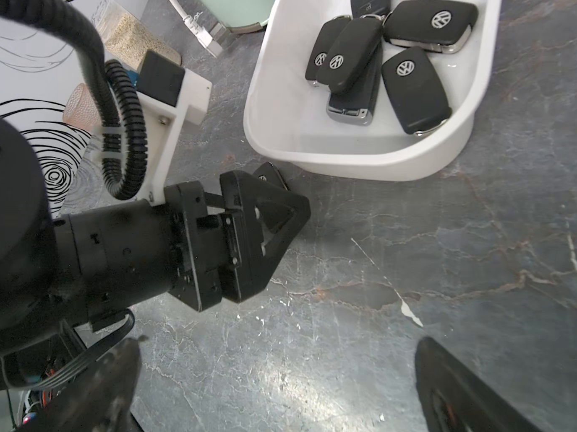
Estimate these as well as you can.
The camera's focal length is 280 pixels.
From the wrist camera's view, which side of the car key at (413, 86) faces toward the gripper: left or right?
left
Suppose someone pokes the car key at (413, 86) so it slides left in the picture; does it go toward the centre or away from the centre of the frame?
toward the centre
